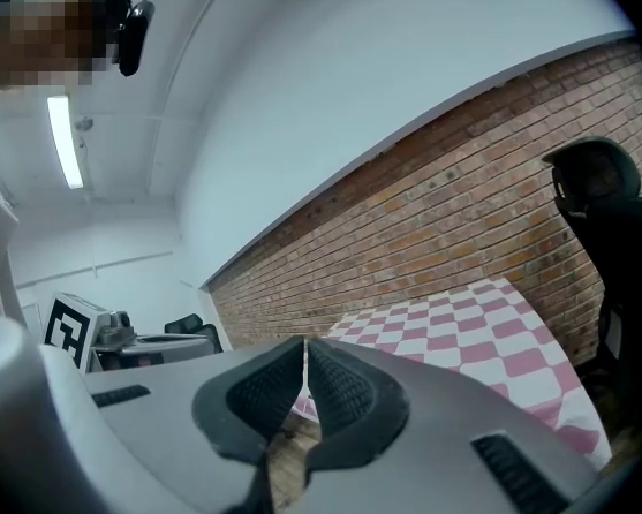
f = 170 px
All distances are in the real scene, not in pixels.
Give me the direct distance from the spot at [228, 251] to the spot at [420, 221].
1.47 m.
Can you tell how far the spot at [187, 249] is from the camera?
2.28 m.
Distance, the spot at [196, 251] to the spot at [195, 277]?
0.54 m.
